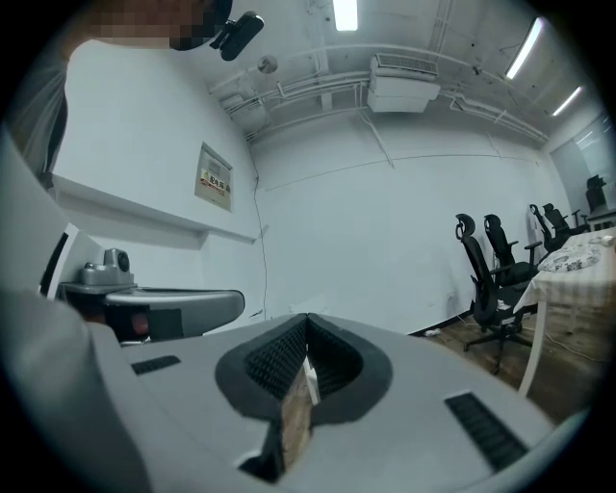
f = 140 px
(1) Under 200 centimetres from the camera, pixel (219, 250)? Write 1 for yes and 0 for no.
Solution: 1
